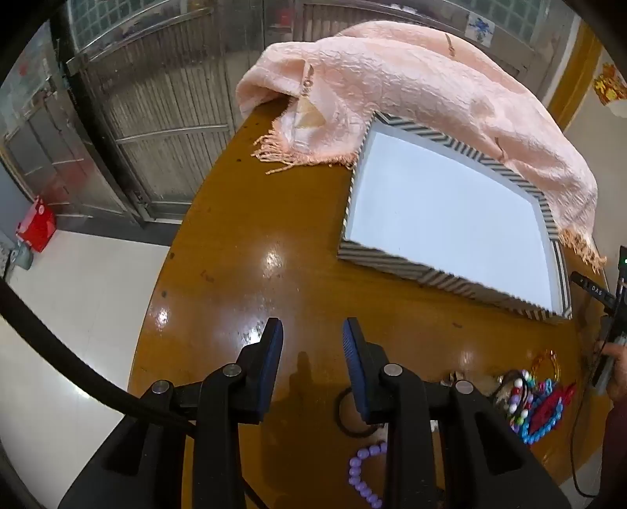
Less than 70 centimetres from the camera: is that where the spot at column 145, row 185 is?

No

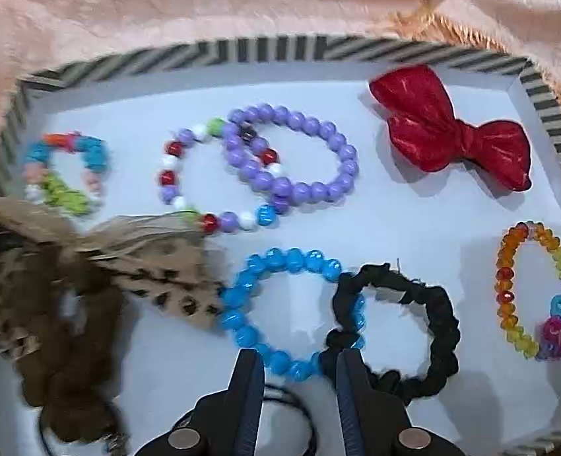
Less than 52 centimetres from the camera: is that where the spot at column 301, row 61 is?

Yes

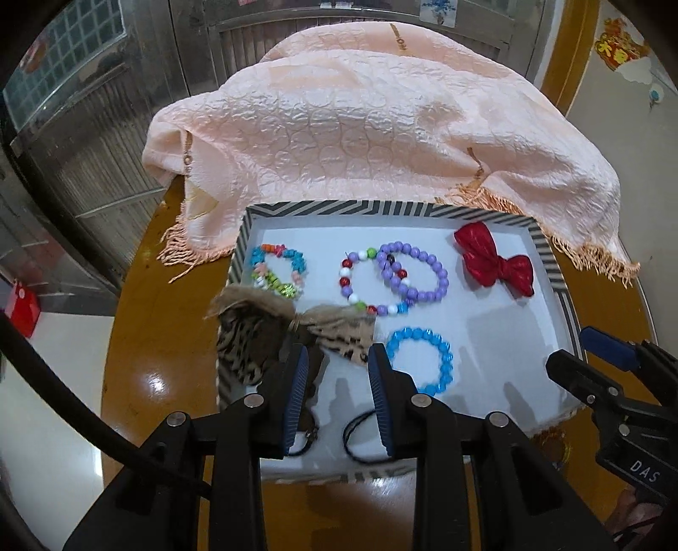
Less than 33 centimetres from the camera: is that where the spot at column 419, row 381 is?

Yes

